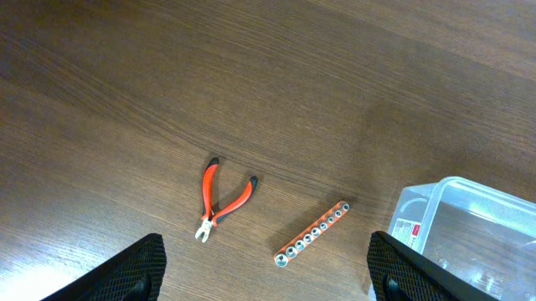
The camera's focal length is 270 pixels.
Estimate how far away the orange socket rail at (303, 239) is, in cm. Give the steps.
Actual size ≈ 12.3 cm
Edge pixels: (275, 263), (346, 203)
Size in the image = √((346 − 275)² + (263 − 203)²) = 93 px
Distance = focal length × actual size / size in the image = 270 × 12.3 / 93 = 35.7 cm
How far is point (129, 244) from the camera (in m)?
0.360
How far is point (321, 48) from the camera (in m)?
0.403
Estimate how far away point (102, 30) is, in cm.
40.2
